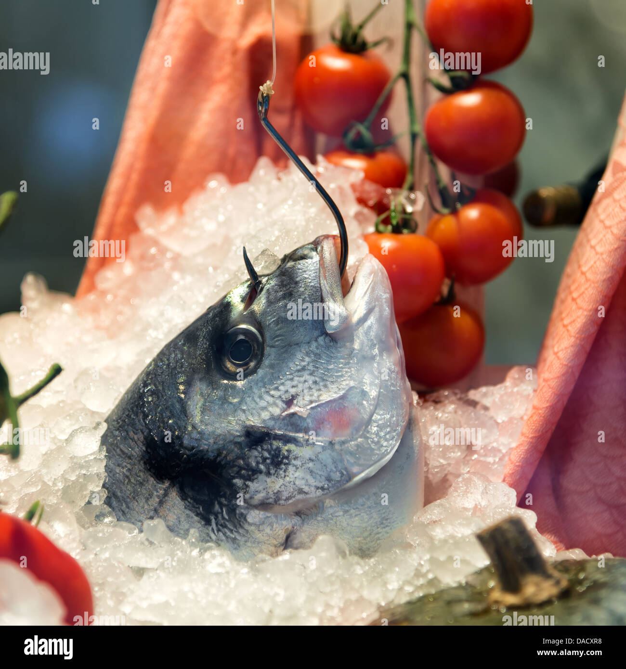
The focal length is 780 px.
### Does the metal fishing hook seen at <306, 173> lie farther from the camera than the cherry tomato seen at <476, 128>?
No

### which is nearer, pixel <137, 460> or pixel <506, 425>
Pixel <137, 460>

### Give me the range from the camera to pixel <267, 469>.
Approximately 215mm

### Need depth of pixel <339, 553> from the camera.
Approximately 218mm

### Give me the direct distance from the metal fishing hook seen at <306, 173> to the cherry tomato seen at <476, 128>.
Approximately 118mm

